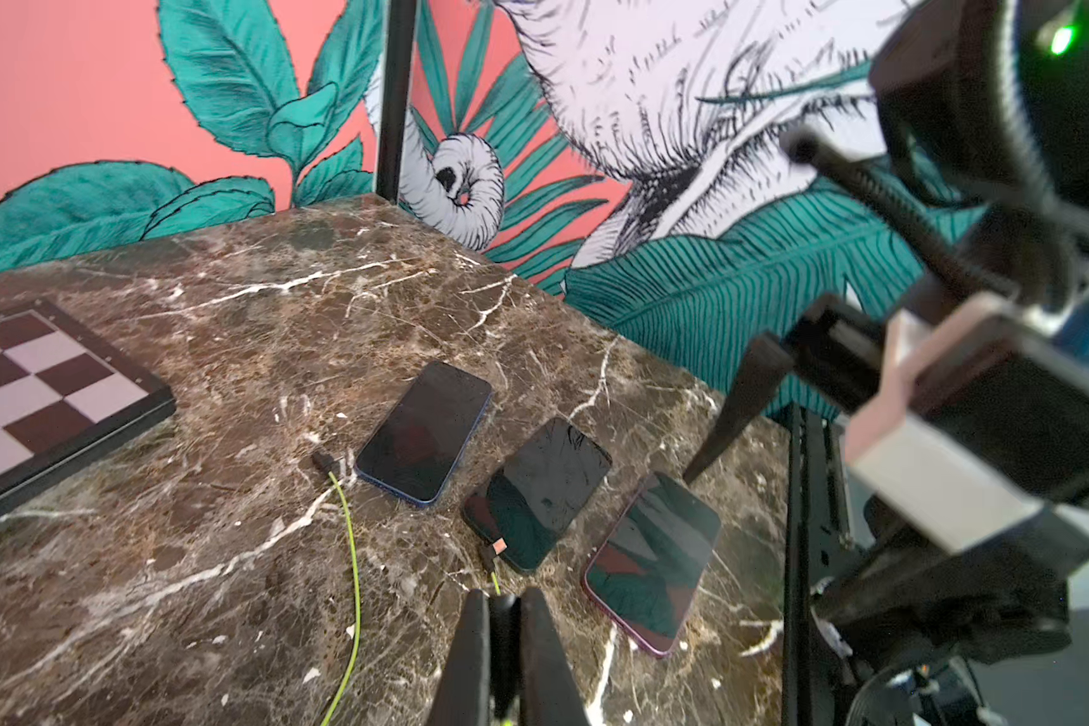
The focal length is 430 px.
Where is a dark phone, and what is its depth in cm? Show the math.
Position in the image: (530, 500)
Endpoints: (503, 464), (572, 520)
Apparent span = √((572 − 503)² + (520 − 464)²) = 89 px
Actual span ≈ 7.2 cm
Depth = focal length × actual span / apparent span = 430 × 7.2 / 89 = 34.8 cm
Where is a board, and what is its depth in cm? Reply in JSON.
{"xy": [27, 397], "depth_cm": 27.6}
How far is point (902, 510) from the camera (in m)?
0.106
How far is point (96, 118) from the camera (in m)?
0.426
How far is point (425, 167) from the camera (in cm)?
75.2
